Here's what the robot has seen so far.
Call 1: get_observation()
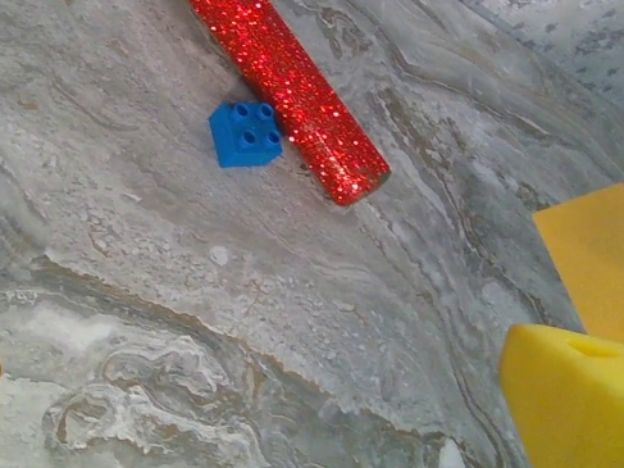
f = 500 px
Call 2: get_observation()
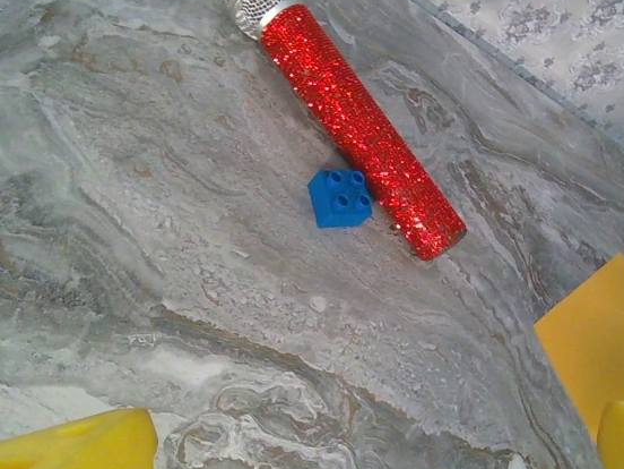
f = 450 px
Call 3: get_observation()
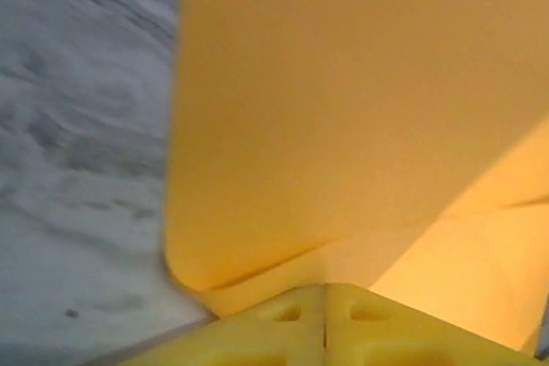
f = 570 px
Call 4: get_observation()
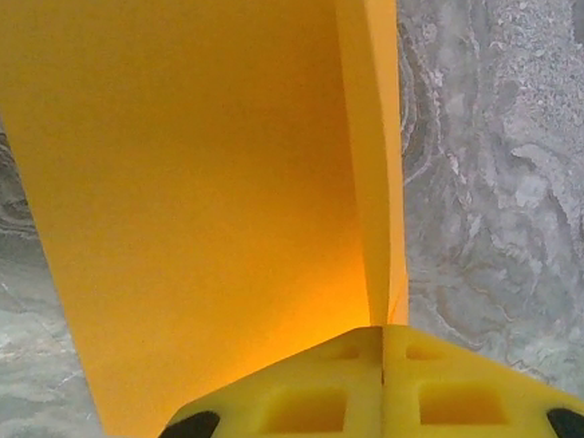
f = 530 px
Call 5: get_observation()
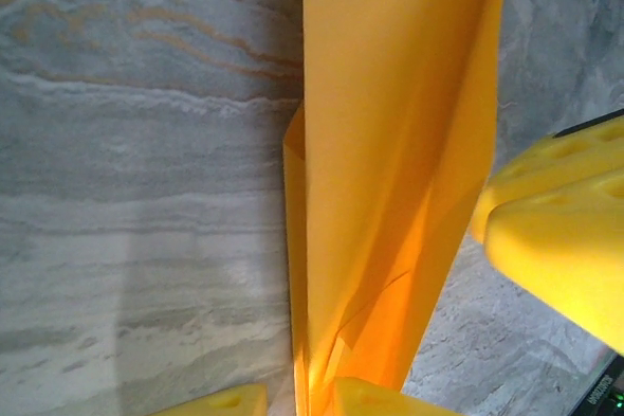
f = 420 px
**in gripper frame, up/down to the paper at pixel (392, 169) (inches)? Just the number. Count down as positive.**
-1.8

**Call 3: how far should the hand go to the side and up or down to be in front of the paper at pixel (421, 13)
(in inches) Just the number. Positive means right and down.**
[0.6, -1.8]

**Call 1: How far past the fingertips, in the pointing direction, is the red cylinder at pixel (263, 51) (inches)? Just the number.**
8.7

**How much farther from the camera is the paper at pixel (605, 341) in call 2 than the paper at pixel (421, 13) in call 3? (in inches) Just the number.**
12.3

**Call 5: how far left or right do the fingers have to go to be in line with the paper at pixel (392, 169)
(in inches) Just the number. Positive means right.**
0.9

